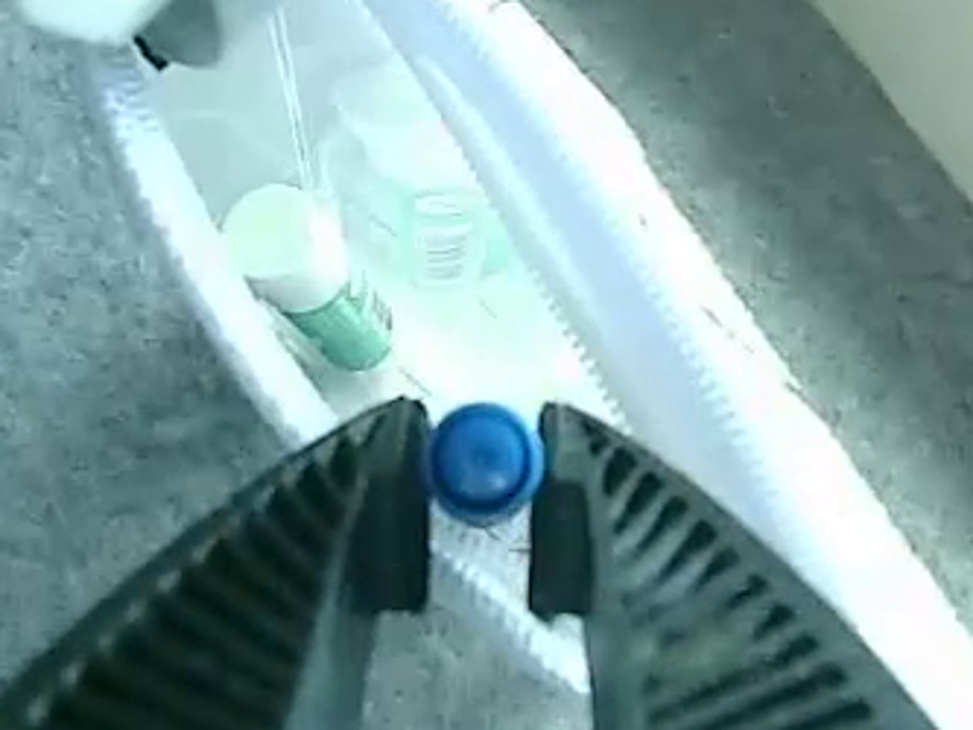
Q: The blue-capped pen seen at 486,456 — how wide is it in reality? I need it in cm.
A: 1.1 cm
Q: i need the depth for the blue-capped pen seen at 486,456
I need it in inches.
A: 5.0 in
